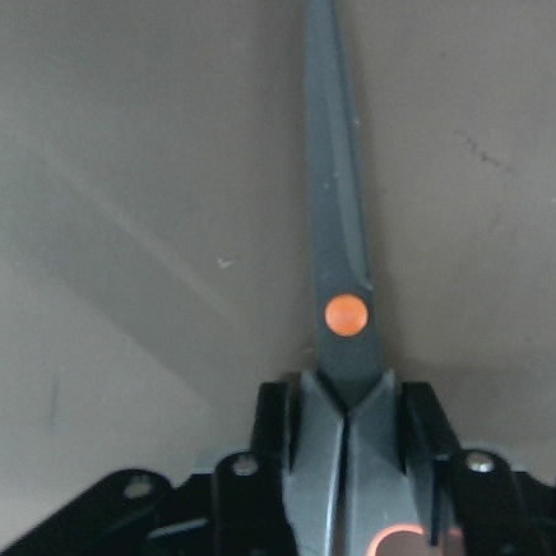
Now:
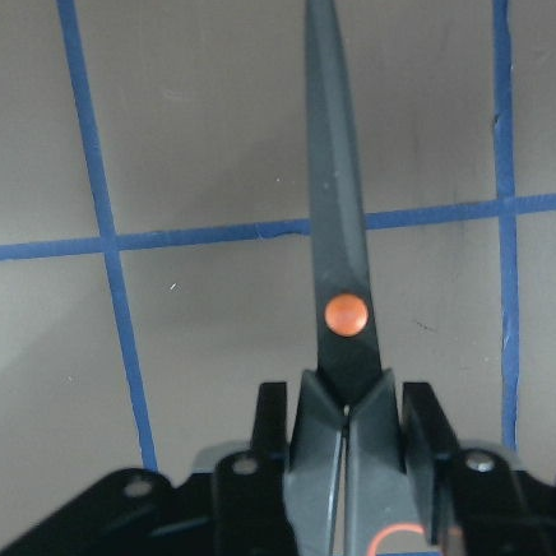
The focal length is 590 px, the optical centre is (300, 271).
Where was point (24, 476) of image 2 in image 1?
out of view
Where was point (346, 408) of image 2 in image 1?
moved
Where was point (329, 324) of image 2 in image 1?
moved
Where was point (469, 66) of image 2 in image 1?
out of view
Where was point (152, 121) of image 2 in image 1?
out of view
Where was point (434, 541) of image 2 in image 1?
on the gripper
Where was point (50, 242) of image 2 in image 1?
out of view
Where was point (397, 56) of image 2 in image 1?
out of view
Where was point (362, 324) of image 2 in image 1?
moved
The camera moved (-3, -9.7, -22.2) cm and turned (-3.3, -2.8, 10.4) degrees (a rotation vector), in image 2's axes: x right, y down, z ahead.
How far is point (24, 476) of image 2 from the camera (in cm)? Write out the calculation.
Match in image 1: out of view, so can't triangulate
Estimated depth ≈ 39.6 cm
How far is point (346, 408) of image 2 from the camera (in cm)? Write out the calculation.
Match in image 1: it moved, so can't triangulate
Estimated depth ≈ 14.3 cm
